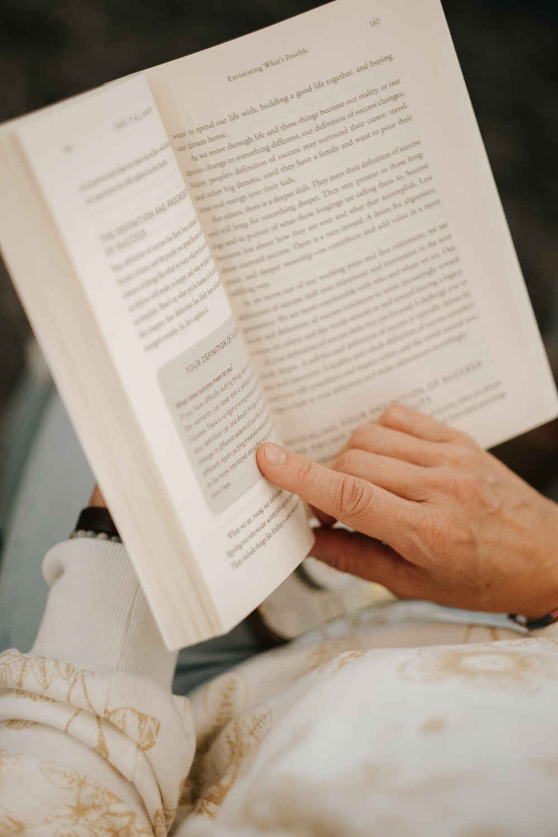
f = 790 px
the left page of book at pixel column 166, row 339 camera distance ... 29.9 centimeters.
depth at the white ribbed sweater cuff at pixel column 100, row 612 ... 35.5 centimeters.
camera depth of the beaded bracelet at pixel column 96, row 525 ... 38.4 centimeters.
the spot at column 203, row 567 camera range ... 30.6 centimeters.
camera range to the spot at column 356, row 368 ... 39.8 centimeters.
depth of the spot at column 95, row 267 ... 28.5 centimeters.
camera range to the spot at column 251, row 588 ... 32.0 centimeters.
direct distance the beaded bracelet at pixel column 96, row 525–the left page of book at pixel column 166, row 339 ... 12.7 centimeters.
